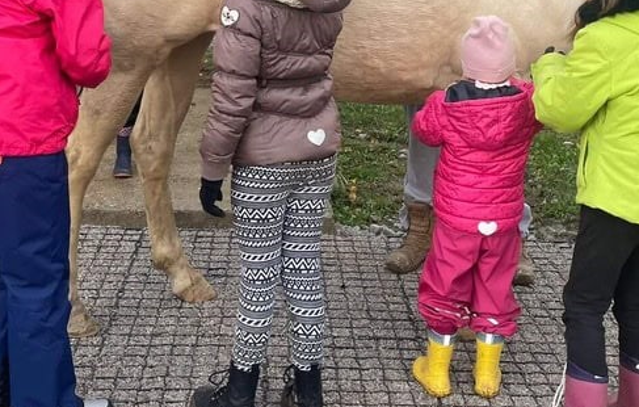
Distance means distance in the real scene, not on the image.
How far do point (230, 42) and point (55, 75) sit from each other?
0.51m

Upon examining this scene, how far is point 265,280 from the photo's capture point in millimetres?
2890

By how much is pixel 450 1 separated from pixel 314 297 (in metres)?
1.31

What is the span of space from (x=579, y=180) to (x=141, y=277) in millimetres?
2081

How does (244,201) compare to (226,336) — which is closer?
(244,201)

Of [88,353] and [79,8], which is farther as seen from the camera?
[88,353]

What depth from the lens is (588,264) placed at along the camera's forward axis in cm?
280

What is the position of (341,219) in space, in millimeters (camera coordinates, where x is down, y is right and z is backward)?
(86, 119, -5079)

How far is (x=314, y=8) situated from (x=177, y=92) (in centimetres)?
141

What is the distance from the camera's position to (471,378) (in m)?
3.43

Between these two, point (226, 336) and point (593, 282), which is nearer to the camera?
point (593, 282)

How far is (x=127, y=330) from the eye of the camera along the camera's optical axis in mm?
3635

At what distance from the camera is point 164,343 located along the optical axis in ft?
11.6

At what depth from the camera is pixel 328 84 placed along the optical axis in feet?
9.38

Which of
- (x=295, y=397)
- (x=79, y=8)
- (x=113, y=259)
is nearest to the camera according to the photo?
(x=79, y=8)

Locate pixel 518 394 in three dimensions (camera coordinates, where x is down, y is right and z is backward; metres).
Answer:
(0.65, 0.69, -3.30)

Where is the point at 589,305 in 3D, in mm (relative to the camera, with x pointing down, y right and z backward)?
(300, 804, -2838)

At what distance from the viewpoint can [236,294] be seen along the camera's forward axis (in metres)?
4.02

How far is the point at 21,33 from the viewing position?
2.55m

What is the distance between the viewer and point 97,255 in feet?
14.4

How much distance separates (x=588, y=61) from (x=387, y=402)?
51.7 inches

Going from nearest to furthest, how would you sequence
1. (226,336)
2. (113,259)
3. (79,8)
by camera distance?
(79,8) → (226,336) → (113,259)

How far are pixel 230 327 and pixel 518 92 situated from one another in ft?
4.77
